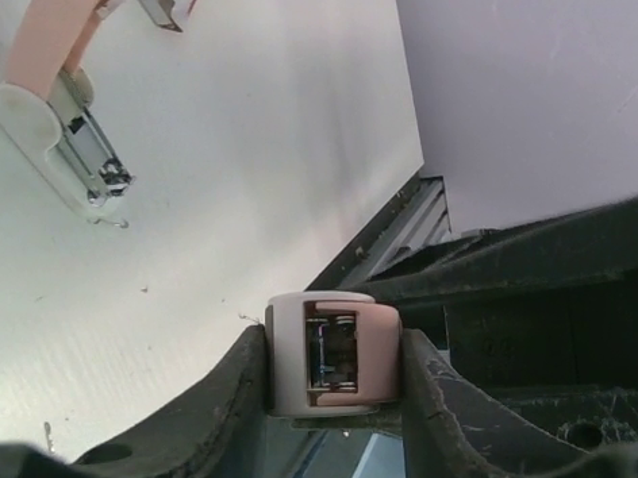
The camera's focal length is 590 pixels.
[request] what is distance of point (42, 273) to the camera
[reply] ~8.9 in
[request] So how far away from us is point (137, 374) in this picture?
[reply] ~10.4 in
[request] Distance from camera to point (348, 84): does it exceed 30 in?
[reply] no
